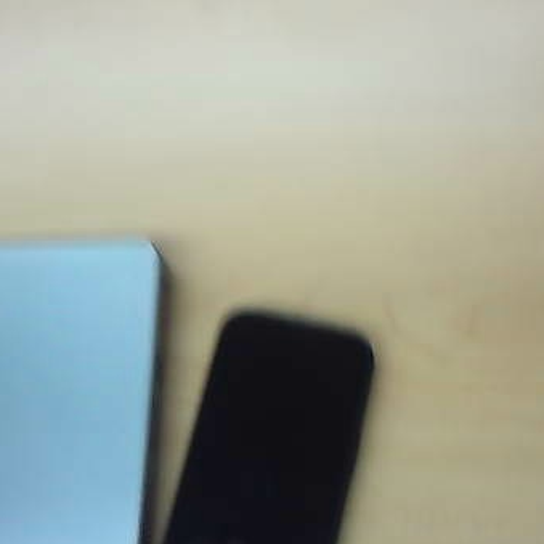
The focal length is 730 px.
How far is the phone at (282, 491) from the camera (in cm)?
35.6
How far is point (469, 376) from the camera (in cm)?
35.5
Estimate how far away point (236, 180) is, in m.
0.401
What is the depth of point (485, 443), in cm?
34.6
